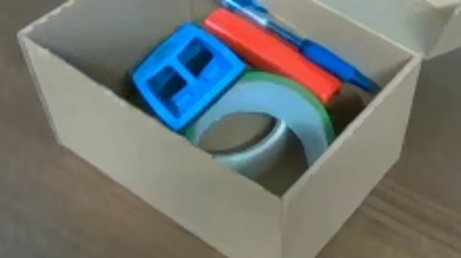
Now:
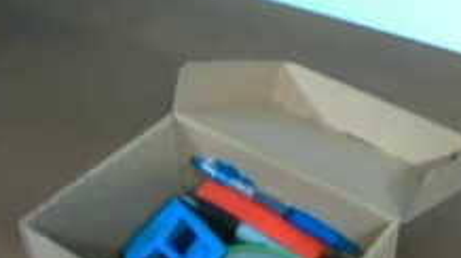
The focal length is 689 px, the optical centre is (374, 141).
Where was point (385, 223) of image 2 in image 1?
[407, 58]
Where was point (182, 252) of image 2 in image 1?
[196, 71]
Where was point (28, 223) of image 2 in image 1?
[27, 34]
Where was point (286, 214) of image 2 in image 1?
[301, 46]
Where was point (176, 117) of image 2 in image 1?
out of view
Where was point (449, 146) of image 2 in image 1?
out of view
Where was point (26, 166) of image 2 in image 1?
out of view
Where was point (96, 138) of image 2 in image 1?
out of view
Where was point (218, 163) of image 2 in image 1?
out of view
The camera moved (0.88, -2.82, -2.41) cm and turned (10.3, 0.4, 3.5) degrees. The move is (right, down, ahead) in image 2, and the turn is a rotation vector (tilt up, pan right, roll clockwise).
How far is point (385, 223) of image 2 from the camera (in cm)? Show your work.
In image 1: (407, 58)
Lens distortion: small
Corrected for the turn = (407, 58) rotated by (-10.3, -0.4, -3.5) degrees = (401, 181)
Shift in y = 181 - 223 = -42 px
Pixels from centre = 181 - 141 = 40 px
Depth = (focal length × move down - pixels from centre × move ahead) / shift = (689 × (-2.82) - 40 × (-2.41)) / (-42) = (-1942.98 - (-96.4)) / (-42) = -1846.58 / (-42) = 44.0 cm
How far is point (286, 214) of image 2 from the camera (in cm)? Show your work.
In image 1: (301, 46)
Lens distortion: small
Corrected for the turn = (301, 46) rotated by (-10.3, -0.4, -3.5) degrees = (295, 175)
Shift in y = 175 - 214 = -39 px
Pixels from centre = 175 - 141 = 34 px
Depth = (focal length × move down - pixels from centre × move ahead) / shift = (689 × (-2.82) - 34 × (-2.41)) / (-39) = (-1942.98 - (-81.94)) / (-39) = -1861.04 / (-39) = 47.7 cm
